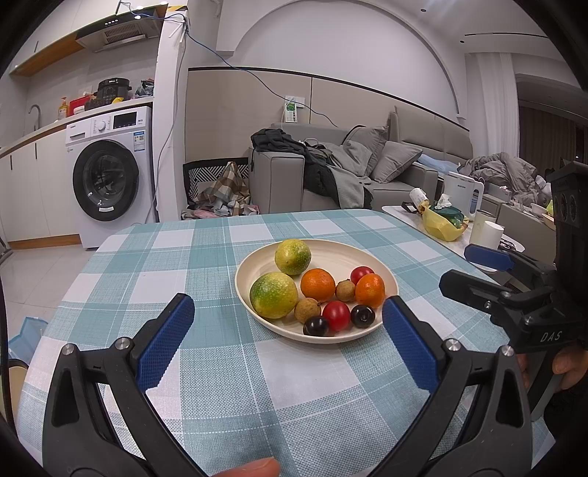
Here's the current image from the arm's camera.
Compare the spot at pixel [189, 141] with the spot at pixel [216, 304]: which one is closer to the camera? The spot at pixel [216, 304].
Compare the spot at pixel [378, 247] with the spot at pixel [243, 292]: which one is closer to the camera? The spot at pixel [243, 292].
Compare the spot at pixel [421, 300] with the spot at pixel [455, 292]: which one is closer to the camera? The spot at pixel [455, 292].
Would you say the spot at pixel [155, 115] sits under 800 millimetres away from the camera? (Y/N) N.
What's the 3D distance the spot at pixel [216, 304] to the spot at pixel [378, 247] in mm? 298 millimetres.
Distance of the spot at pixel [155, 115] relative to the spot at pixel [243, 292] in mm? 1197 millimetres.
